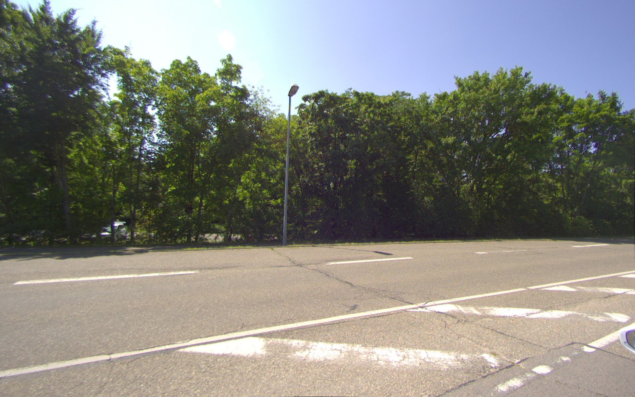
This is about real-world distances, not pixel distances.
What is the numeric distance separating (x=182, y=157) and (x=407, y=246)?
44.5ft

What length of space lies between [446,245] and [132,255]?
10303mm

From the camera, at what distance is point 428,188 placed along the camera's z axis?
21.5m

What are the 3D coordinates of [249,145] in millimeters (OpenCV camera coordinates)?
(-3823, -2897, 17716)

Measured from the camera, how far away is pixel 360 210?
776 inches

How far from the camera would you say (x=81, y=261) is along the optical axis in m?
7.60

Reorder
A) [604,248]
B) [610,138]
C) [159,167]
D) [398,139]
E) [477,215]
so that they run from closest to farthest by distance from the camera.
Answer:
1. [604,248]
2. [159,167]
3. [398,139]
4. [477,215]
5. [610,138]

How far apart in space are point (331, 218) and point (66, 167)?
581 inches

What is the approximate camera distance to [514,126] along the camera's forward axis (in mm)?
20587

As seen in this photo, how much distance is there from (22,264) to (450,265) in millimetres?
9559

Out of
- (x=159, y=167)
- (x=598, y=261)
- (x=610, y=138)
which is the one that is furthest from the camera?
(x=610, y=138)

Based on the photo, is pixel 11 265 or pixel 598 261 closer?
pixel 11 265

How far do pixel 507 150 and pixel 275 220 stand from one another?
46.6 ft

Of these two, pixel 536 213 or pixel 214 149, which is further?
pixel 536 213

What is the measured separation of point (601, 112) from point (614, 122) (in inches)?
47.7

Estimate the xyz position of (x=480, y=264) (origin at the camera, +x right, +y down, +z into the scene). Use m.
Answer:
(4.06, 1.54, 8.24)

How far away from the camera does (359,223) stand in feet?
64.5

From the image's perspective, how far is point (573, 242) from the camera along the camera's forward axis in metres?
14.1

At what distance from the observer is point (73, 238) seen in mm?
16524

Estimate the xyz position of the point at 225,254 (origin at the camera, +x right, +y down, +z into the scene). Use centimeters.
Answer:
(-265, 143, 913)

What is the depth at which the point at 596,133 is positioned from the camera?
79.4ft

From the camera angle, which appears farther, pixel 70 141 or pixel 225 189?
pixel 225 189

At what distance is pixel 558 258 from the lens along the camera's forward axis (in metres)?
9.14
